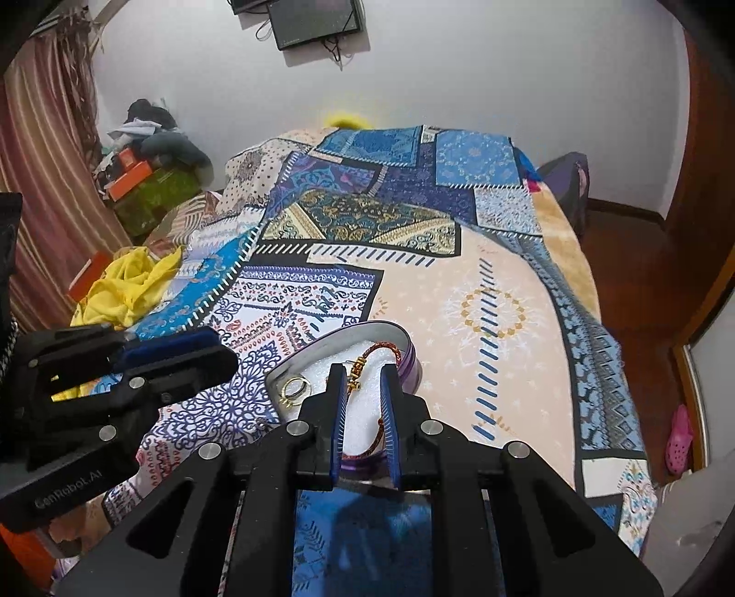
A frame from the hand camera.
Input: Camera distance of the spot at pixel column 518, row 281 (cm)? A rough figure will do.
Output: The distance from the camera to the spot at pixel column 518, row 281 is 23 centimeters.
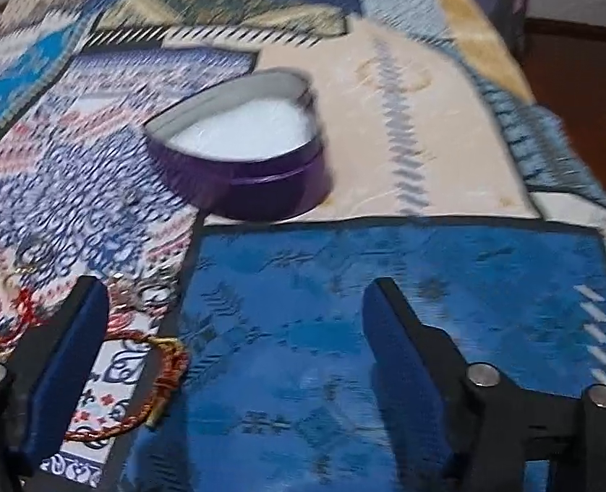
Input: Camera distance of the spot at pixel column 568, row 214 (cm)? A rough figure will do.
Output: The distance from the camera to the spot at pixel column 568, row 214 is 20 centimeters.
